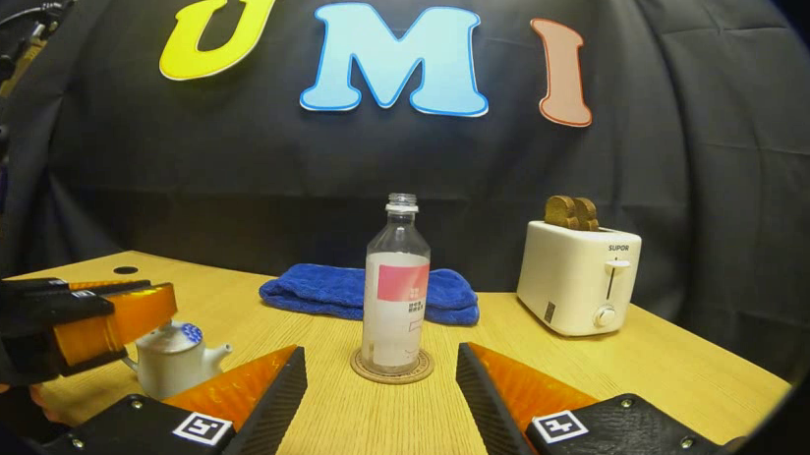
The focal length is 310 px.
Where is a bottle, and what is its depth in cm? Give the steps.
Pixel: (396, 297)
Endpoints: (365, 281), (426, 285)
Size in the image = sqrt((426 - 365)^2 + (285 - 281)^2) = 61 px
Real size ≈ 5.1 cm
Distance from the camera = focal length * real size / size in the image = 310 * 5.1 / 61 = 25.9 cm
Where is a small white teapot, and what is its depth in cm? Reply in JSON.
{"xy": [174, 358], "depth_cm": 16.4}
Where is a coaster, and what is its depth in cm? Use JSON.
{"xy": [393, 377], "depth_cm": 26.1}
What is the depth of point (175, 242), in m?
0.577
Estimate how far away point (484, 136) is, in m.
0.533
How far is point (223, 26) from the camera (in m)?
0.508
